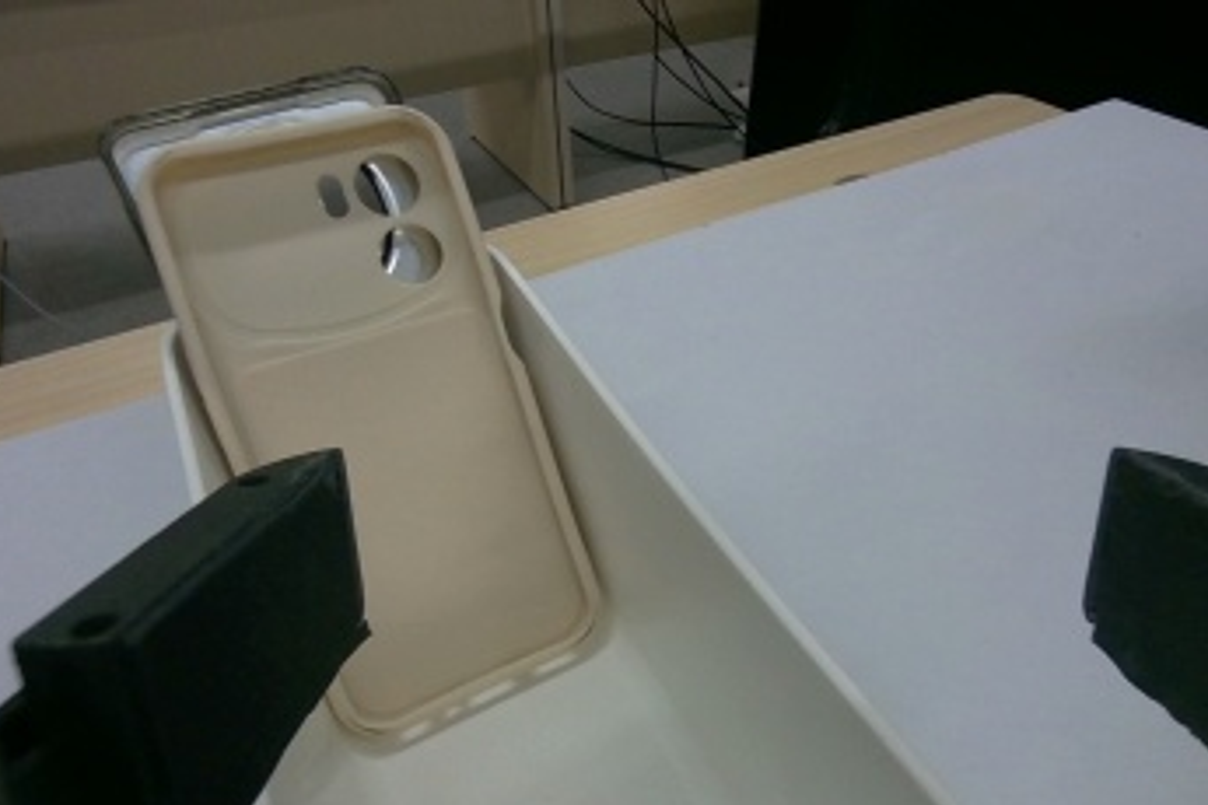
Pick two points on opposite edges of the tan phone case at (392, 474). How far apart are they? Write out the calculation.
Physical size ≈ 17.1 cm
Edge pixels: (277, 128), (470, 706)
Size in pixels = √((470 − 277)² + (706 − 128)²) = 609 px
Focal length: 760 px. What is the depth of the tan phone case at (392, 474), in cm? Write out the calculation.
Distance from the camera = focal length × physical size ÷ size in pixels = 760 × 17.1 ÷ 609 = 21.3 cm
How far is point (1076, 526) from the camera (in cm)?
28.1
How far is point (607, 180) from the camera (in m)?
1.927
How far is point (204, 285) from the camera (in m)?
0.202
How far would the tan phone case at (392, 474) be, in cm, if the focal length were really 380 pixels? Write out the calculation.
Distance from the camera = focal length × physical size ÷ size in pixels = 380 × 17.1 ÷ 609 = 10.7 cm
